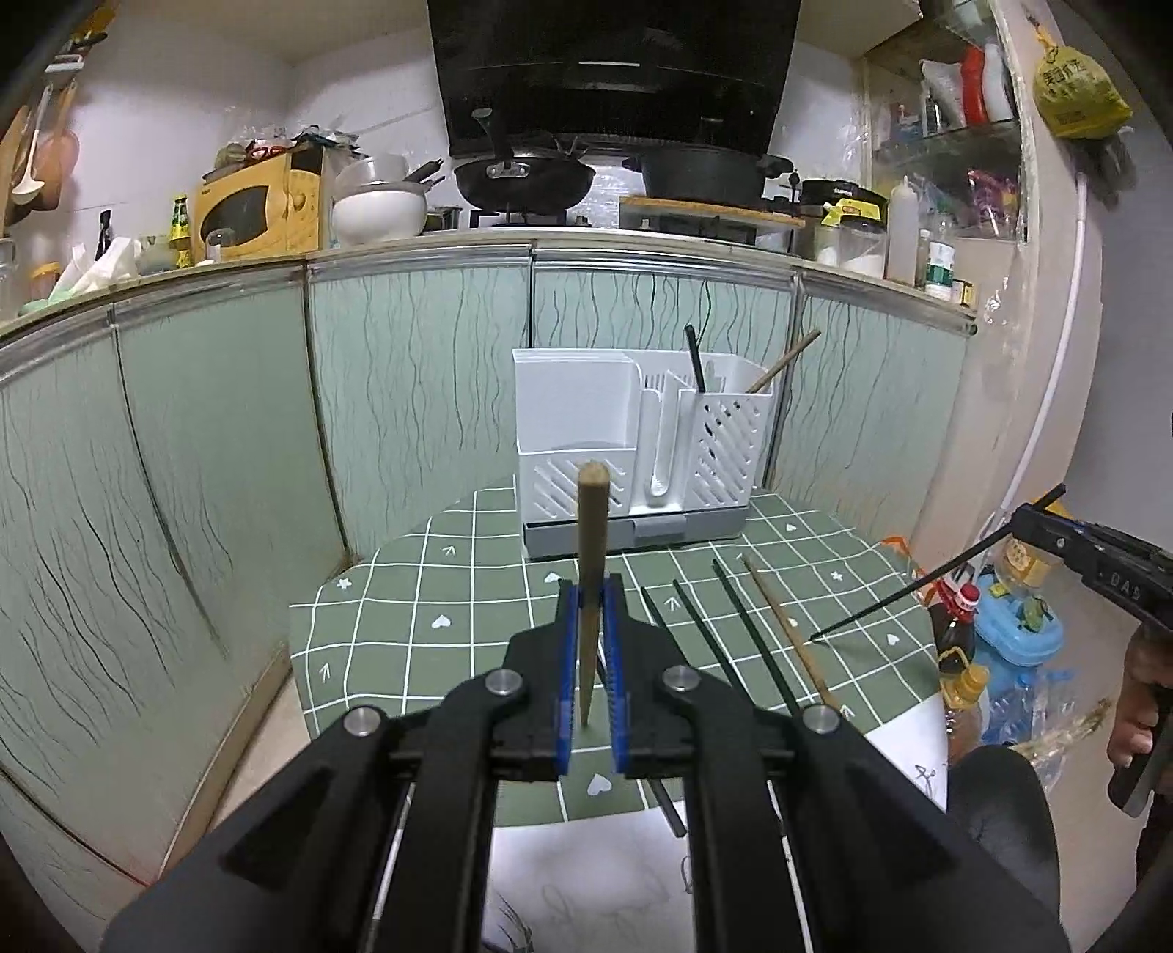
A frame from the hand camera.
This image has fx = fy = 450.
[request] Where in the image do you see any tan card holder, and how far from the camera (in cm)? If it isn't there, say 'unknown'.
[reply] unknown
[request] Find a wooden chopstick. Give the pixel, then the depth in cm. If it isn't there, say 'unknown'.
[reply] column 590, row 556, 11.3 cm
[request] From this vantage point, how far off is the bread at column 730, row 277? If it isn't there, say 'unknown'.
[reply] unknown
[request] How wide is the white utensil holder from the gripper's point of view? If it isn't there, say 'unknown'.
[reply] Approximately 16.5 cm
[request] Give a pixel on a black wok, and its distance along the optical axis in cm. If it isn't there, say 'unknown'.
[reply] column 523, row 181, 76.3 cm
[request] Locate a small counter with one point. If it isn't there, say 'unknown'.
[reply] column 411, row 630
